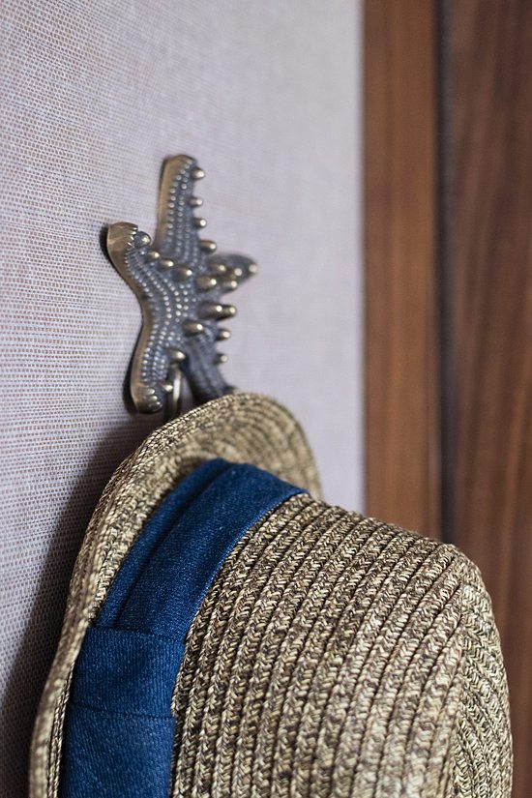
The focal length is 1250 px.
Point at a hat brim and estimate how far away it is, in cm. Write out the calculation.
Position in the image: (129, 516)
Edge pixels: (30, 791), (253, 394)
Size in the image = √((253 - 30)² + (791 - 394)²) = 455 px
True size ≈ 13.5 cm
Depth = focal length × true size / size in the image = 1250 × 13.5 / 455 = 37.1 cm
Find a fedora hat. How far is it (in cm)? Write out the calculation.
Position in the image: (285, 634)
Edge pixels: (88, 529), (510, 750)
Size in the image = √((510 - 88)² + (750 - 529)²) = 476 px
True size ≈ 13.3 cm
Depth = focal length × true size / size in the image = 1250 × 13.3 / 476 = 34.9 cm
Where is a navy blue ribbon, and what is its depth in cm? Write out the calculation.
Position in the image: (154, 631)
Edge pixels: (81, 796), (226, 462)
Size in the image = √((226 - 81)² + (796 - 462)²) = 364 px
True size ≈ 10.1 cm
Depth = focal length × true size / size in the image = 1250 × 10.1 / 364 = 34.7 cm
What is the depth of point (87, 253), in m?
0.380
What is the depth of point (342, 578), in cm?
35.4
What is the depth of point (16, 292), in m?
0.355
